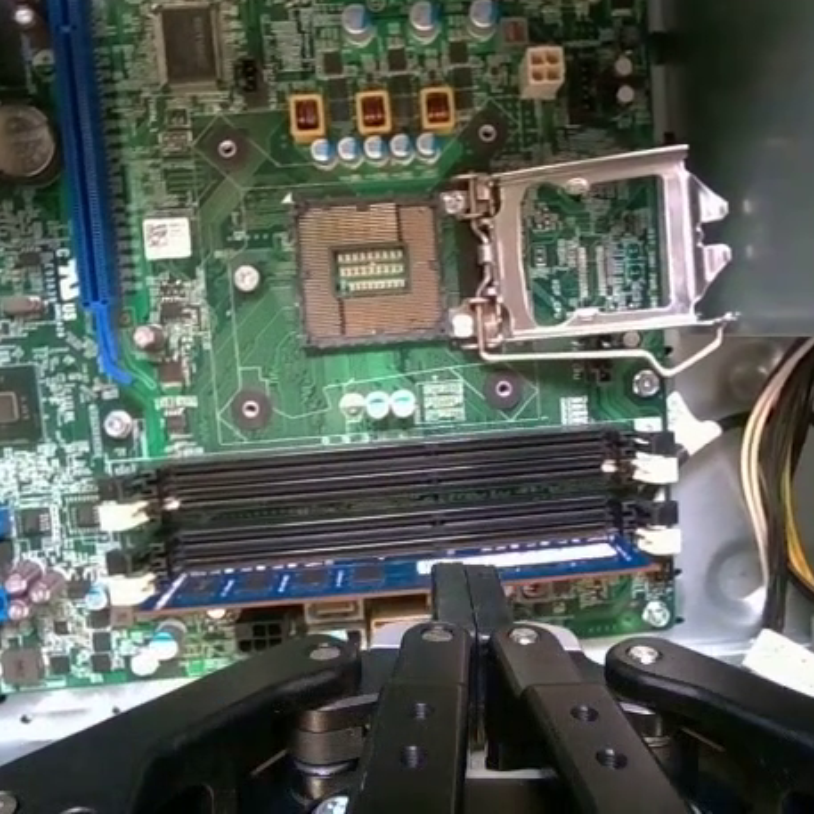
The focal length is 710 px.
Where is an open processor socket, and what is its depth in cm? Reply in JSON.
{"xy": [367, 269], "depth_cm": 20.5}
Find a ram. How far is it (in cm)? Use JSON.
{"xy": [360, 581], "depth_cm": 19.2}
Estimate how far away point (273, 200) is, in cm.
20.2
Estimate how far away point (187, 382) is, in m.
0.20
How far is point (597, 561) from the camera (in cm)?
18.5
